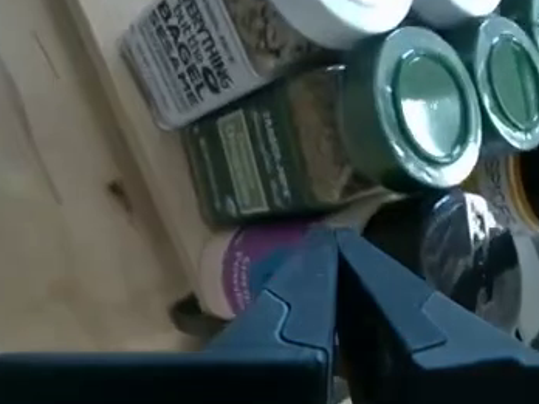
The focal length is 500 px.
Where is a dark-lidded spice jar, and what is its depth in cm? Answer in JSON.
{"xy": [361, 127], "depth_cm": 12.7}
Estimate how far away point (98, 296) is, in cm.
22.0
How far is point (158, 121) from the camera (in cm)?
19.5
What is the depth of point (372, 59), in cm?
12.5
